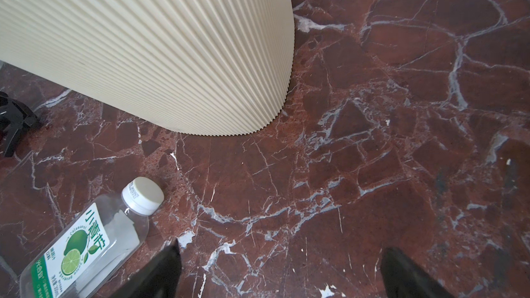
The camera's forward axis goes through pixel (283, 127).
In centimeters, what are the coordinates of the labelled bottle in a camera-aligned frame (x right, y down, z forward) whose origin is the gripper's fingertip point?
-19.9, 6.9, 12.7

